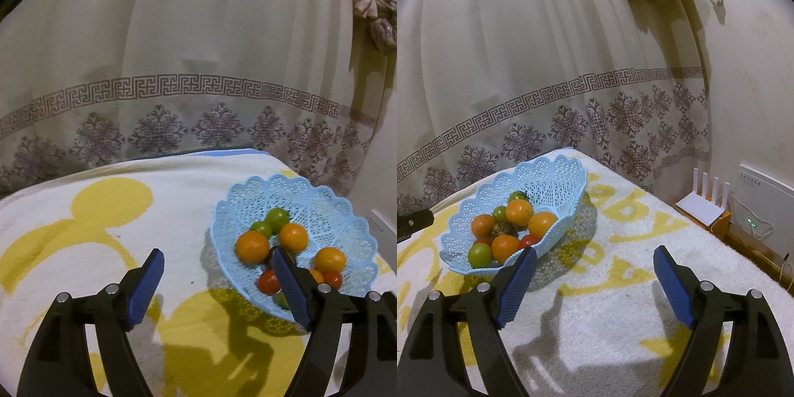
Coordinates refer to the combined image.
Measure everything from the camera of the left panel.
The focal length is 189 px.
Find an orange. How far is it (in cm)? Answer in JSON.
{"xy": [252, 246], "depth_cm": 19.7}
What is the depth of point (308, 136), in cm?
45.6
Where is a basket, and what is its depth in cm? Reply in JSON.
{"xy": [327, 199], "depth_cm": 25.6}
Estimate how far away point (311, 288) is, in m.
0.07
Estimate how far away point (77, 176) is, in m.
0.30
